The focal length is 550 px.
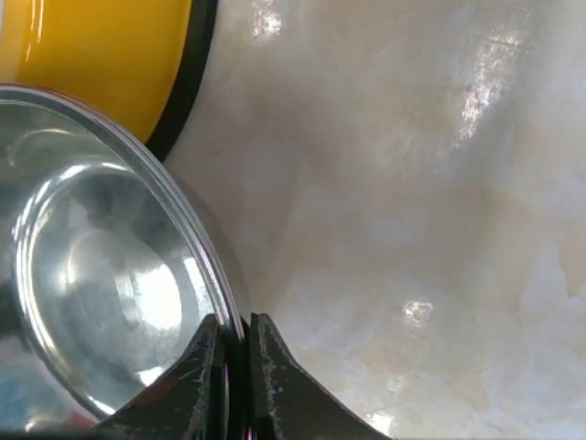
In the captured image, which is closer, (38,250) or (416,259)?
(416,259)

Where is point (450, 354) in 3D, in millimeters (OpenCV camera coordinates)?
(47, 41, 167)

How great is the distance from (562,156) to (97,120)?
0.113m

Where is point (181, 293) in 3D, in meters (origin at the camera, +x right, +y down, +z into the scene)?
(-0.035, 0.023, 0.171)

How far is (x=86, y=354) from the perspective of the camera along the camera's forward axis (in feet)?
0.636

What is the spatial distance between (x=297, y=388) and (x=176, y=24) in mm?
126

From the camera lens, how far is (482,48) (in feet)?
0.470

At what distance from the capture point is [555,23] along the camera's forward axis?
0.444 feet

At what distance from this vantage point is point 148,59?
173 millimetres

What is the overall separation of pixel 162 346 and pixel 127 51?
9.5 cm

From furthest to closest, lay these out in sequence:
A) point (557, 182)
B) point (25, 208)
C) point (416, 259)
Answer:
1. point (25, 208)
2. point (416, 259)
3. point (557, 182)

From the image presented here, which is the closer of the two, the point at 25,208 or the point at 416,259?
the point at 416,259

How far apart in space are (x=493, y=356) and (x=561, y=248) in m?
0.037

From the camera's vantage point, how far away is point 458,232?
157 mm

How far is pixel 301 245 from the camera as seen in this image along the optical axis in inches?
7.09

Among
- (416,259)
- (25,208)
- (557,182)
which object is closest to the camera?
(557,182)

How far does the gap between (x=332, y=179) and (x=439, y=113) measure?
0.119ft

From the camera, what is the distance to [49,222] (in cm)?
18.6

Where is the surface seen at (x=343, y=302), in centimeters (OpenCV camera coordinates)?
(1.6, 2.7, 17.8)

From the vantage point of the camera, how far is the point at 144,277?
17.6 centimetres

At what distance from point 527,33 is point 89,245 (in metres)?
0.143

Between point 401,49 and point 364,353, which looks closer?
point 401,49

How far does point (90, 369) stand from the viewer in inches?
7.63
